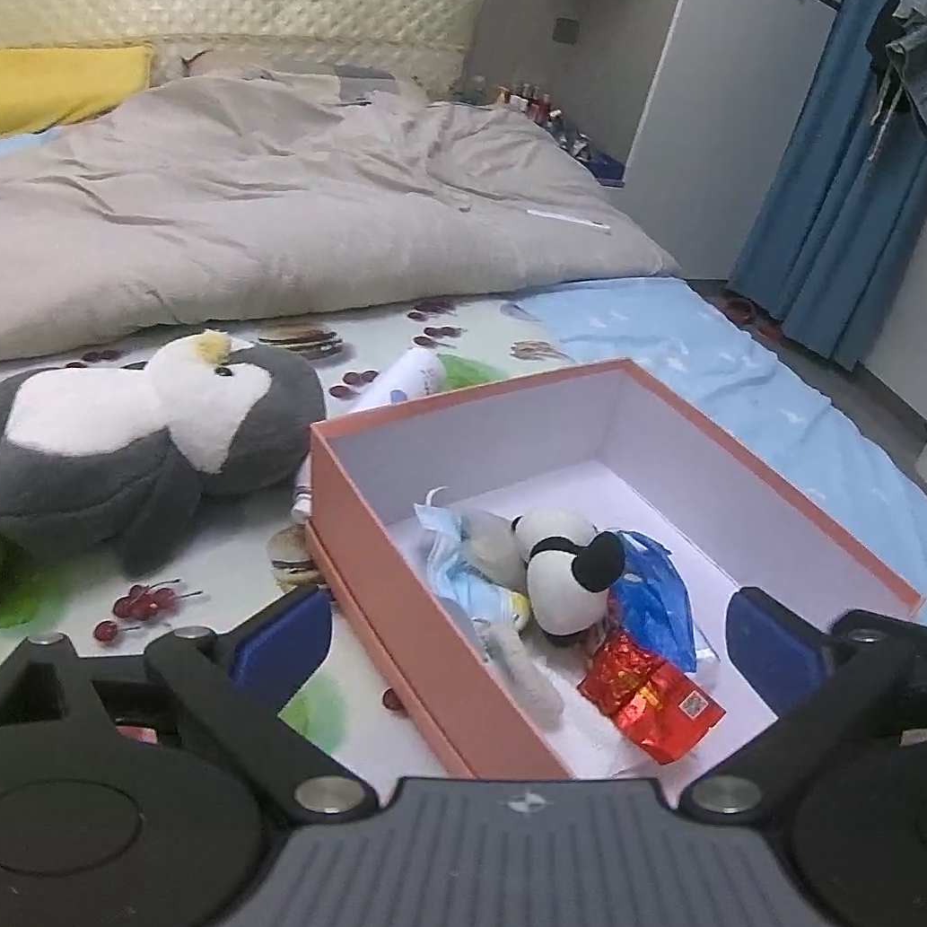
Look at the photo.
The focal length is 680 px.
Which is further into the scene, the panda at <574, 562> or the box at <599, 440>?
The box
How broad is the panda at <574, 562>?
6.8 cm
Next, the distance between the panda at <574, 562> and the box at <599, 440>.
24.2 cm
